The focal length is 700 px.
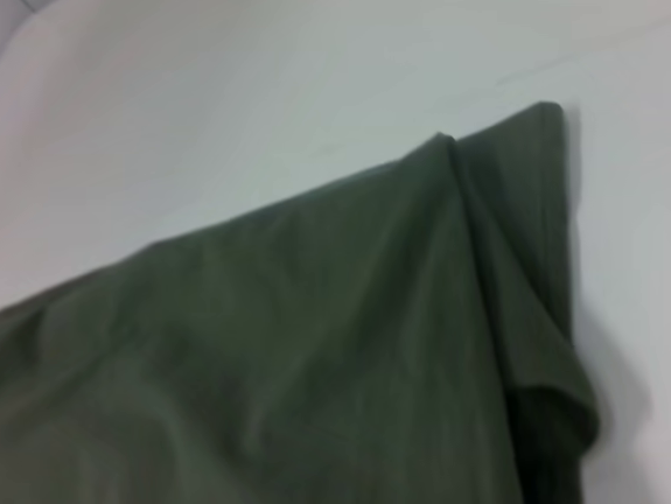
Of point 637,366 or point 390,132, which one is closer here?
point 637,366

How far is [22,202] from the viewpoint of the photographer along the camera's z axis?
0.667 meters

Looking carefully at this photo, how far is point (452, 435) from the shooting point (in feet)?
0.846

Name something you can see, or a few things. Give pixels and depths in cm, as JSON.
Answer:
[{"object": "pale table", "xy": [261, 77], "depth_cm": 53.5}, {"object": "navy green shirt", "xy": [320, 370], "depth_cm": 31.3}]

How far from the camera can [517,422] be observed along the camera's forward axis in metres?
0.248

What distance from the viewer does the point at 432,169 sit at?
0.337 meters

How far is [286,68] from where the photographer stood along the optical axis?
52.1cm

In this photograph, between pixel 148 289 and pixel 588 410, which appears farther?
pixel 148 289

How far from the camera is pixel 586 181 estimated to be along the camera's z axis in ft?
0.974

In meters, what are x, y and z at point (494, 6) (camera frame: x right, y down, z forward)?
(0.092, -0.143, 0.413)

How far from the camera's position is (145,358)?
1.292 feet

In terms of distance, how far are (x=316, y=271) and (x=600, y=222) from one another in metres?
0.137

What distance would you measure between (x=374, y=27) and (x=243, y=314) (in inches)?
9.09

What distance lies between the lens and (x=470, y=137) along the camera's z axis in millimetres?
349

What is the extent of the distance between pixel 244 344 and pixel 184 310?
61mm

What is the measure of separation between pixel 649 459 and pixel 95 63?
2.383 feet

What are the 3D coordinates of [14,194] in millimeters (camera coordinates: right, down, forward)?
(-309, -56, 693)

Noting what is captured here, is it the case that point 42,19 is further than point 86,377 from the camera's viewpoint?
Yes
